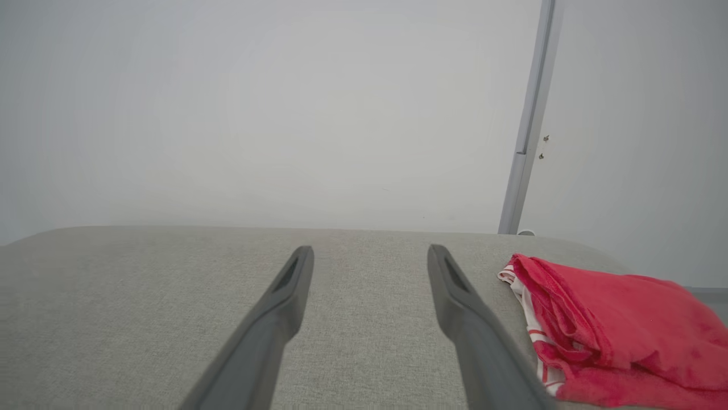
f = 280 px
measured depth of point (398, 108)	556 mm
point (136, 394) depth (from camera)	216 mm
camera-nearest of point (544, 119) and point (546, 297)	point (546, 297)
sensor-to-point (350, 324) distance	273 mm
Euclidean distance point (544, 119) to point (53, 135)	1082 mm
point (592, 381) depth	195 mm
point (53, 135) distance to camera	599 mm
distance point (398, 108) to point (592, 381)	491 mm
